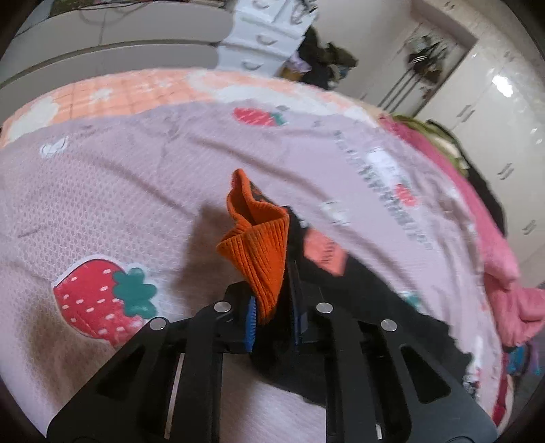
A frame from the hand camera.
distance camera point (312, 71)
approximately 115.8 centimetres

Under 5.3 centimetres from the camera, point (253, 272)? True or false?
false

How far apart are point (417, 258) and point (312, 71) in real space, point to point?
approximately 138.4 centimetres

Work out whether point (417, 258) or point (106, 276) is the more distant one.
point (417, 258)

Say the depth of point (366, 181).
approximately 29.8 centimetres

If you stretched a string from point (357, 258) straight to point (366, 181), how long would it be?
approximately 15.3 centimetres

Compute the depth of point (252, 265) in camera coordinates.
approximately 9.1 centimetres

